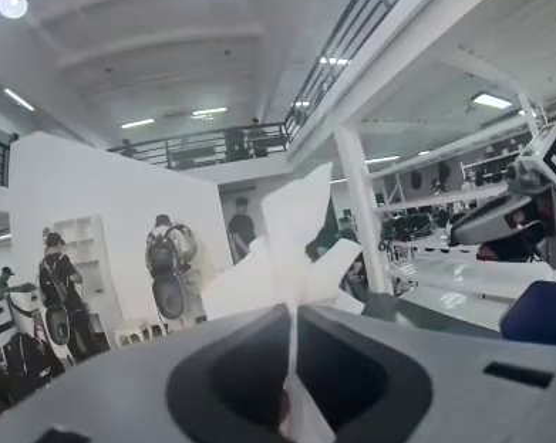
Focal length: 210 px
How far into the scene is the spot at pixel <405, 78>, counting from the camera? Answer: 5.3 feet
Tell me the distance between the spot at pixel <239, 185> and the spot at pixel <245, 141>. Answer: 3.8 feet
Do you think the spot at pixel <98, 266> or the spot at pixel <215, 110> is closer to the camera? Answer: the spot at pixel <98, 266>
